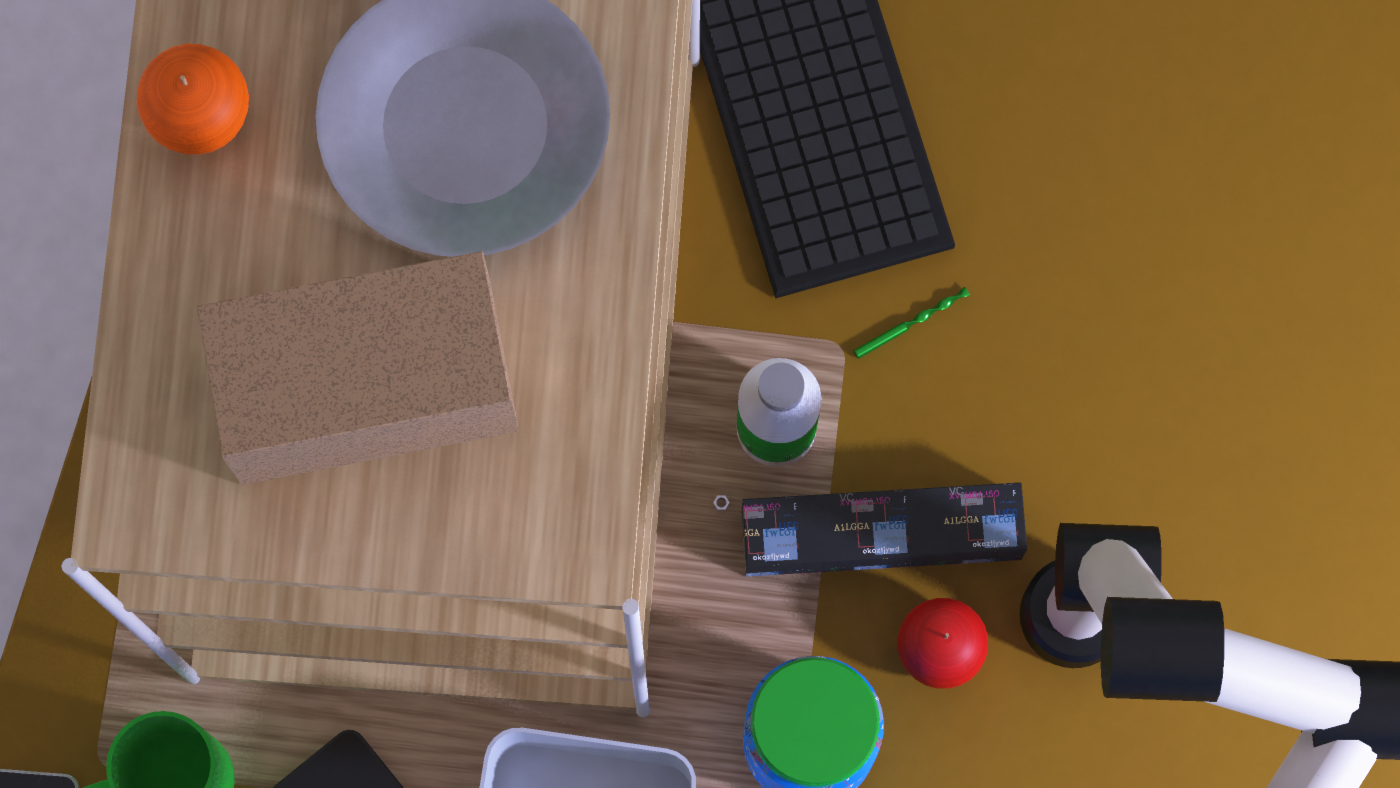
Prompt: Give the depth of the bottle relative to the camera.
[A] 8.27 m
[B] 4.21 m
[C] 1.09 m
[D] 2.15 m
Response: D

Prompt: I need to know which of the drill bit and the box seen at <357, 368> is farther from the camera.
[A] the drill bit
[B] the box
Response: A

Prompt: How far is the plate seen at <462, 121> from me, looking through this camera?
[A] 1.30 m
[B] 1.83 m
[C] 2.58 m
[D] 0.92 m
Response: B

